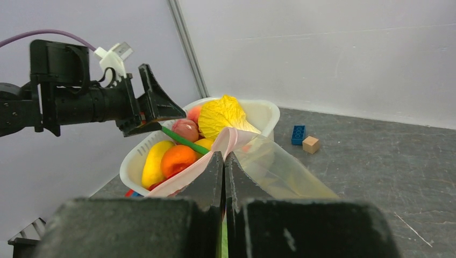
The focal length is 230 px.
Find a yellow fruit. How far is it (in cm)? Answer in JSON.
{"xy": [152, 177], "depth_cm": 51.8}
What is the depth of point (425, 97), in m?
0.565
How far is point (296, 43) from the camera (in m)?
0.685
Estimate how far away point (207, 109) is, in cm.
57.3
